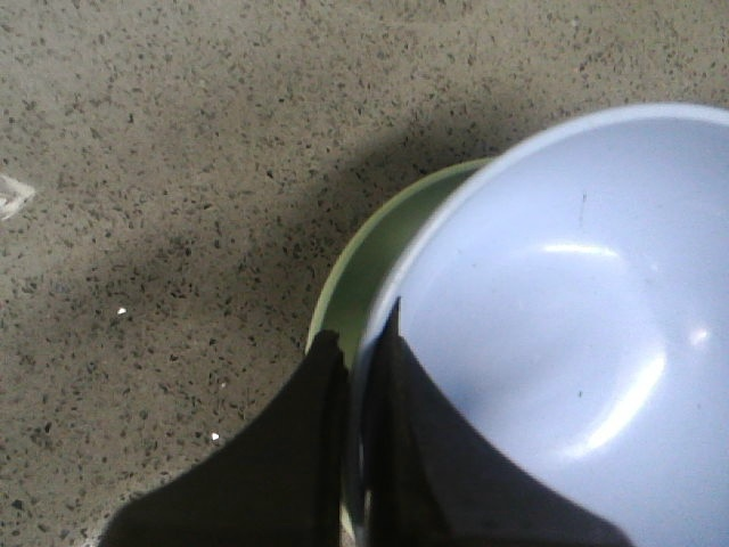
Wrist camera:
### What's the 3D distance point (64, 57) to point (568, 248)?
Approximately 18.5 cm

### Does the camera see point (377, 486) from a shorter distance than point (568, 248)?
Yes

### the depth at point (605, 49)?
Approximately 24.8 cm

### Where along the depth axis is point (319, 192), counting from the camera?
Approximately 21.5 cm

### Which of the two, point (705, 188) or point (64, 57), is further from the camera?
Point (64, 57)

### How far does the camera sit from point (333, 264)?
Approximately 21.3 cm

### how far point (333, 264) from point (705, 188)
Approximately 12.3 cm

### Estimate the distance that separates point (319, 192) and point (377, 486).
Approximately 13.7 cm

